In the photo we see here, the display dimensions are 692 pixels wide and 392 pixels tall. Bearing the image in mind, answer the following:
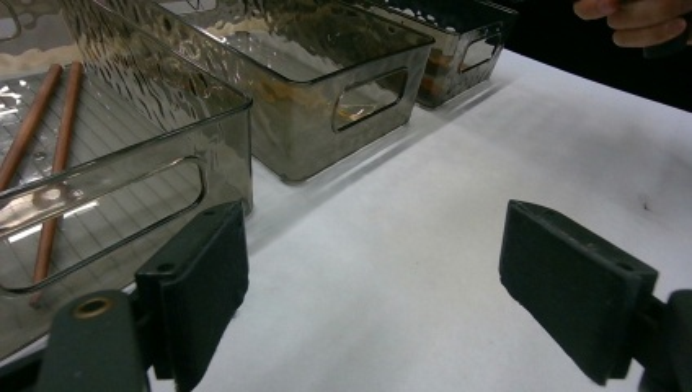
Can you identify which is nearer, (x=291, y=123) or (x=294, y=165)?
(x=291, y=123)

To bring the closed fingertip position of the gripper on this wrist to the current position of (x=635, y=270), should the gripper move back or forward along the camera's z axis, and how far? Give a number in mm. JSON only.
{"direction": "back", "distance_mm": 48}

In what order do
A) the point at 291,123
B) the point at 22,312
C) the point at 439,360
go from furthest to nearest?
the point at 291,123 > the point at 439,360 > the point at 22,312

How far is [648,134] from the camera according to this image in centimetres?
38.9

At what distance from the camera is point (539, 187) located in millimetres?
287

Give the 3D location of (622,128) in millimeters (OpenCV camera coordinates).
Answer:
(308, -76, 391)

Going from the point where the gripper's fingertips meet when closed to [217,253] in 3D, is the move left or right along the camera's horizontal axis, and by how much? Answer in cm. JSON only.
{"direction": "left", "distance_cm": 3.8}

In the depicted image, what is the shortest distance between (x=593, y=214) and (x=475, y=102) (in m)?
0.173

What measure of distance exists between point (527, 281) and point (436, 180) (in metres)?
0.190

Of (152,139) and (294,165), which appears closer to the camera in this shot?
(152,139)

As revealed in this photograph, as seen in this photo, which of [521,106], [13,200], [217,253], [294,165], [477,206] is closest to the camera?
[217,253]

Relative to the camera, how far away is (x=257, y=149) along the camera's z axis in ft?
0.833

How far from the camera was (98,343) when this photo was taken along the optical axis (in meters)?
0.052

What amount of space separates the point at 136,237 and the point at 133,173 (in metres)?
0.034

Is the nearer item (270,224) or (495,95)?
(270,224)

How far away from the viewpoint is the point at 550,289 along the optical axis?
0.082 meters

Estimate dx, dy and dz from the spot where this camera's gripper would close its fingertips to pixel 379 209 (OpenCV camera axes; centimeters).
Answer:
(1.3, 0.2, 12.9)

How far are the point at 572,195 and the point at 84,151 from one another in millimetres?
368

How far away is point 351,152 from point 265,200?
0.082m

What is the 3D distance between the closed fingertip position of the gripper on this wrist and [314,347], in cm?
8.7

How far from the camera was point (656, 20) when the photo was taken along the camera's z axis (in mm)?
264

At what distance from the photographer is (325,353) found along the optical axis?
0.166 metres

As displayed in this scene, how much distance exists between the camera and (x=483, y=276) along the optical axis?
212 millimetres

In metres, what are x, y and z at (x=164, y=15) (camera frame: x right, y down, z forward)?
(-0.133, -0.132, 0.257)

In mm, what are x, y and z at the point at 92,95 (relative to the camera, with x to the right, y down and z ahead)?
(-210, -83, 291)

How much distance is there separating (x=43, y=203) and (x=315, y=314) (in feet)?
0.396

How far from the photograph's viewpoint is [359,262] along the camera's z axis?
20.8 cm
